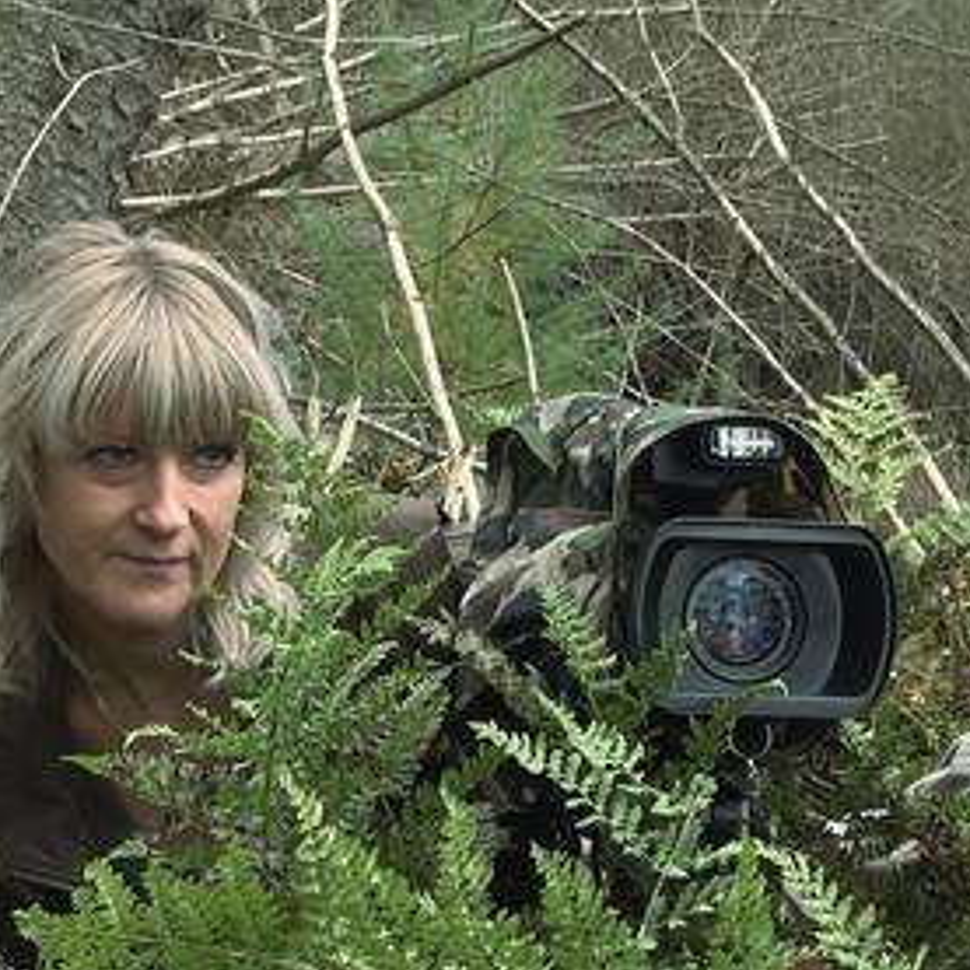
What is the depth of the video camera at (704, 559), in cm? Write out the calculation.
Opposite edges: (457, 559), (890, 559)
Actual size: about 29.0 cm
Size in the image = 890 - 457 = 433 px
Focal length: about 2830 px
Distance = focal length * actual size / size in the image = 2830 * 29.0 / 433 = 189.5 cm
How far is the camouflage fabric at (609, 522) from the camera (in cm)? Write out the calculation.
Opposite edges: (825, 466), (492, 887)
Actual size: about 37.0 cm
Size in the image = sqrt((825 - 492)^2 + (887 - 466)^2) = 537 px
Distance = focal length * actual size / size in the image = 2830 * 37.0 / 537 = 195.0 cm
